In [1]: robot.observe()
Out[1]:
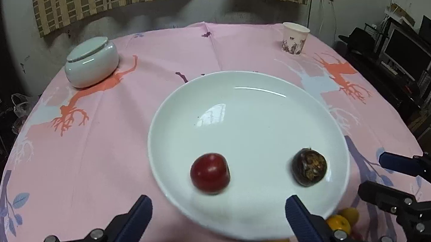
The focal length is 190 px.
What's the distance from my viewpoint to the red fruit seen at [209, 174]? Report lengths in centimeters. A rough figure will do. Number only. 17
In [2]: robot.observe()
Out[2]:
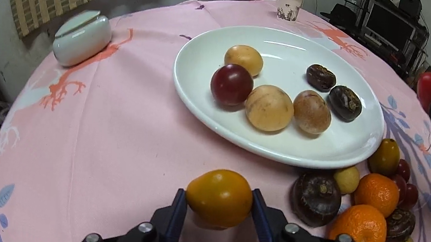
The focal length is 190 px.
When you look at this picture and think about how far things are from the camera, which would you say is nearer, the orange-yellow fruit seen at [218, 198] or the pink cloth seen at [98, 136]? orange-yellow fruit
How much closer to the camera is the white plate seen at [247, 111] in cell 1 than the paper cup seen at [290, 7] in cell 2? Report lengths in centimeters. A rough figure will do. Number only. 8
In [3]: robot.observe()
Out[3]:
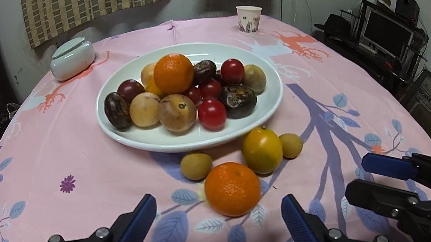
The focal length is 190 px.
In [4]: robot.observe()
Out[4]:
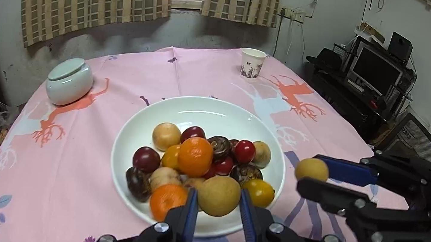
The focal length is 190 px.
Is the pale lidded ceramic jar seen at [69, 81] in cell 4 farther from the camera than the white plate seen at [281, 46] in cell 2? yep
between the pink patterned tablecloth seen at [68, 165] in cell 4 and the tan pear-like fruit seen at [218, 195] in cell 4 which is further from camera pink patterned tablecloth
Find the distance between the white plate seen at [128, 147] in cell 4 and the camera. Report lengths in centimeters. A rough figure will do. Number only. 26
